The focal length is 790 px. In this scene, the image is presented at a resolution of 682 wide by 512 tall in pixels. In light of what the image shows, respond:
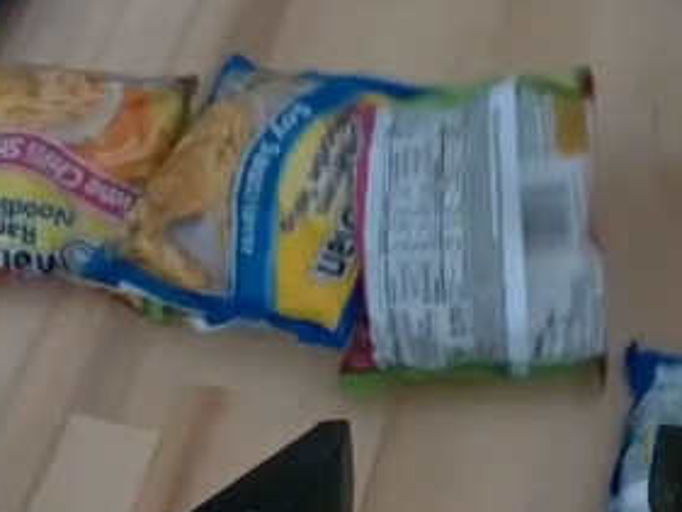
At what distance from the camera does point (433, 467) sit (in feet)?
1.050

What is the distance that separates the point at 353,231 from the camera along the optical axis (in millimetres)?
335

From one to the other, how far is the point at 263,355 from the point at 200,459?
52 mm

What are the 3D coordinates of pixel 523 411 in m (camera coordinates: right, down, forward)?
(0.078, 0.066, 0.324)

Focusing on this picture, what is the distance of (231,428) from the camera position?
341 mm

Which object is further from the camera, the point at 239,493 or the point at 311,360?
the point at 311,360

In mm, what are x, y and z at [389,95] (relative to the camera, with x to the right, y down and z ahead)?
(24, -73, 370)

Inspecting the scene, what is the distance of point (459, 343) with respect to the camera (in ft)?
1.016

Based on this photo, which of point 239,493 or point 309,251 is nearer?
point 239,493

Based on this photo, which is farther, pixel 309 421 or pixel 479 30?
pixel 479 30

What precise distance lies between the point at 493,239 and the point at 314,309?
0.077 metres

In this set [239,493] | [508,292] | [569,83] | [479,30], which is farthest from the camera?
[479,30]

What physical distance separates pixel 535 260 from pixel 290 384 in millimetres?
119

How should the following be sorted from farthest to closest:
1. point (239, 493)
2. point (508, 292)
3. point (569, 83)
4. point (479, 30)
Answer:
1. point (479, 30)
2. point (569, 83)
3. point (508, 292)
4. point (239, 493)

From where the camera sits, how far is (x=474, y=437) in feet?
1.059

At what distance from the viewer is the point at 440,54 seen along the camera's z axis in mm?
414

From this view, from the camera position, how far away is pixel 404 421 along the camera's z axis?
33.1 cm

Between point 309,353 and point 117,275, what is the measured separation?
0.087m

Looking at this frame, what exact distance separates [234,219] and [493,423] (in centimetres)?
13.9

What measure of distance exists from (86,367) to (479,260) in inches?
7.20

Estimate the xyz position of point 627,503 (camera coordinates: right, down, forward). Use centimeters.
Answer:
(11.2, 9.7, 29.0)

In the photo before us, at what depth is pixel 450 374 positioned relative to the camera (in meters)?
0.323

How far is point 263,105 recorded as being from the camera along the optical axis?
1.225 ft
